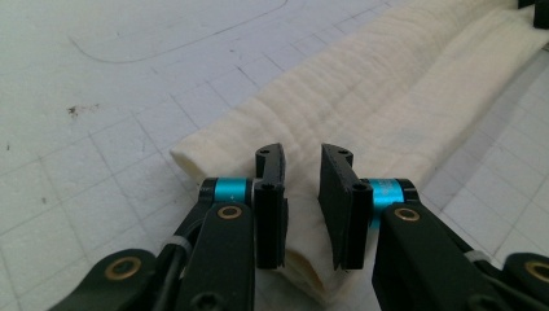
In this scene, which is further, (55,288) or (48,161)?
(48,161)

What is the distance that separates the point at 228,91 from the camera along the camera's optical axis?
0.479 ft

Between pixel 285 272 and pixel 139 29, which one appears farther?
pixel 139 29

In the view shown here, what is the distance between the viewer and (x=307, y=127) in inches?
4.83

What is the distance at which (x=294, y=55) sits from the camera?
0.168 m

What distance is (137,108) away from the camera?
0.438ft

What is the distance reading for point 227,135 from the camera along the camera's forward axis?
0.361ft

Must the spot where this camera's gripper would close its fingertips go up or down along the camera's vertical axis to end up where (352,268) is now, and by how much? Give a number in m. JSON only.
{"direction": "down", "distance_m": 0.025}

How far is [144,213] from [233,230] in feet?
0.196

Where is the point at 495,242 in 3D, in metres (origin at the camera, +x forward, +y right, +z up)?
(0.116, 0.092, -0.036)

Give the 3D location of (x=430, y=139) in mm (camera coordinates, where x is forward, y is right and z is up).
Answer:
(132, 74, 8)

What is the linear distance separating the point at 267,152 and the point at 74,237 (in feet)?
0.245

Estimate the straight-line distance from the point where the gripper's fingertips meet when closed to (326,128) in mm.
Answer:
26

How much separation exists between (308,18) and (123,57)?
0.392 feet

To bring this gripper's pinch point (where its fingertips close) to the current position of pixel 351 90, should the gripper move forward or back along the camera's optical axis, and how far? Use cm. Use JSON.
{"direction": "forward", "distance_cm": 3.4}

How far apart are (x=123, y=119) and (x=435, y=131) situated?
0.149m

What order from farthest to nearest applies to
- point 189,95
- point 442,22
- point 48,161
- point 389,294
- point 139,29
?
point 442,22, point 139,29, point 189,95, point 48,161, point 389,294

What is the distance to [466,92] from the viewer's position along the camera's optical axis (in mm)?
165

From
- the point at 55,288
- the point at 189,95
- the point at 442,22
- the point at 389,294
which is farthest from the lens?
the point at 442,22

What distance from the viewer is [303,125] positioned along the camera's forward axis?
123mm

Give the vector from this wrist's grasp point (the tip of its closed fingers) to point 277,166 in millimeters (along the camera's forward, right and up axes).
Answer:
(-27, -9, 4)

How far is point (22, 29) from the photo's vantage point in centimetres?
15.4

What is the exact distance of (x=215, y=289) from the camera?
47 mm

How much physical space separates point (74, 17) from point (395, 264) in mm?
207

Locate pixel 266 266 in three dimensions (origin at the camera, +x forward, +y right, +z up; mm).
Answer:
(78, -2, -31)

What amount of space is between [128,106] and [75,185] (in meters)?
0.043

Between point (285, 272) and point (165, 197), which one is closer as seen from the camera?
point (285, 272)
